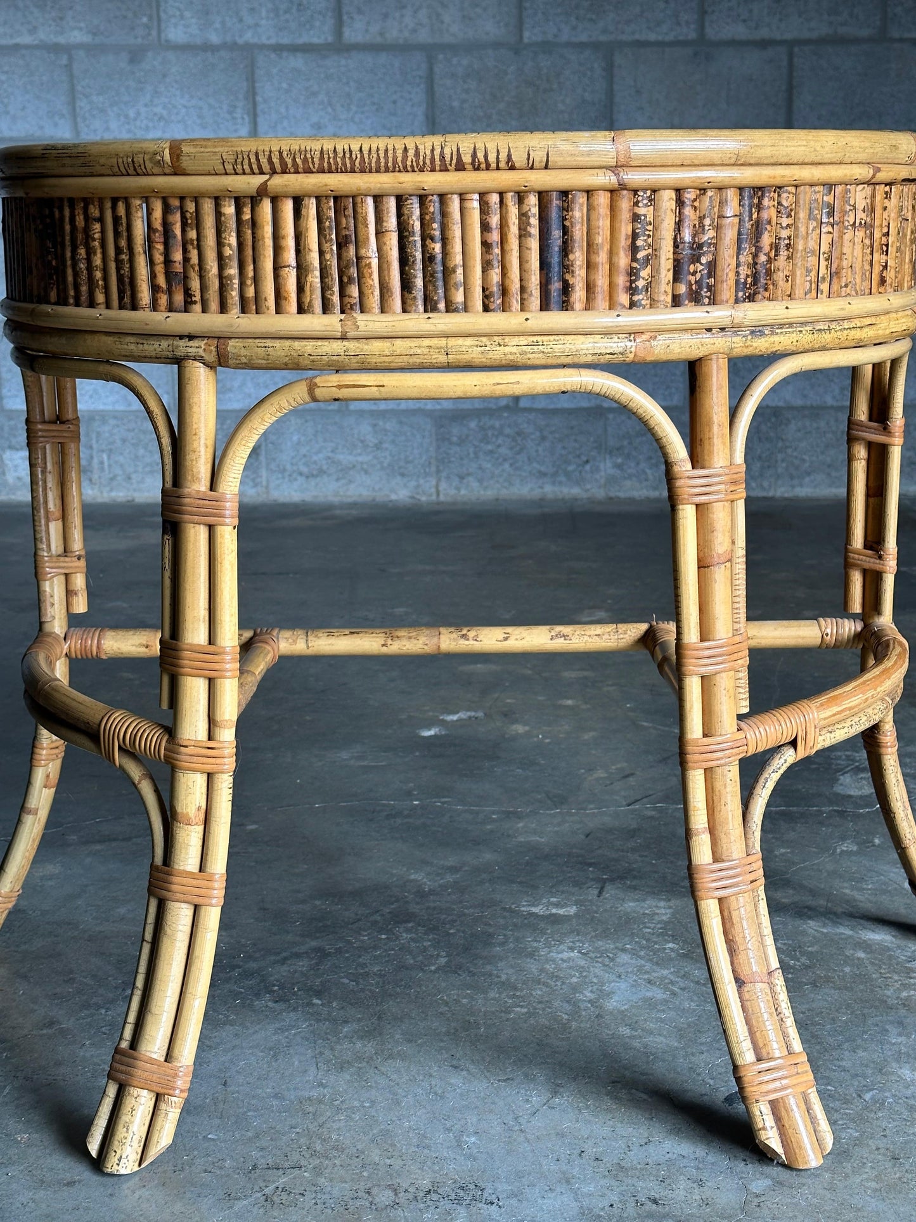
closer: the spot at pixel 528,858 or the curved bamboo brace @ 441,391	curved bamboo brace @ 441,391
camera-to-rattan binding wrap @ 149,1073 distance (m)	1.80
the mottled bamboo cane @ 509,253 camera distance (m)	1.68
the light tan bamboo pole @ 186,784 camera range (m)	1.78
